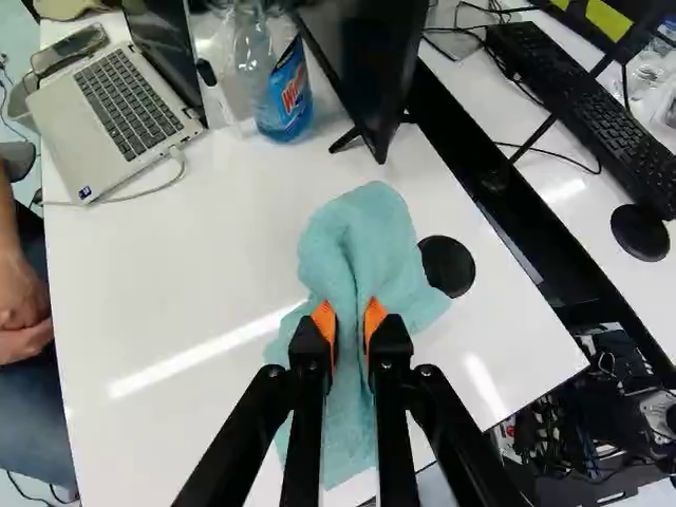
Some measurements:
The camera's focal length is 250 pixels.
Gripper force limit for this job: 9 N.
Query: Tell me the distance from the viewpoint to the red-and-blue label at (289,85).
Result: 0.340 m
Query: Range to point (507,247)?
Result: 0.353 m
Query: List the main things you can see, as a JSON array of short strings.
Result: ["cloth", "gripper", "laptop", "spray bottle", "monitor", "keyboard", "computer mouse", "phone", "desk", "cables", "person"]
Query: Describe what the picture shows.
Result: A two-fingered gripper with orange tips is over a teal cloth on a glossy white desk, with a laptop, a bottle of blue liquid and a monitor nearby and part of a seated person at the left.
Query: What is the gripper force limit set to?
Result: The gripper force limit is 9 N.
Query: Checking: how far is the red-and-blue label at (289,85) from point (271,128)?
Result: 0.066 m
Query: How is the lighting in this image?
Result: It is bright, with streaks of light reflected on the glossy white surface.
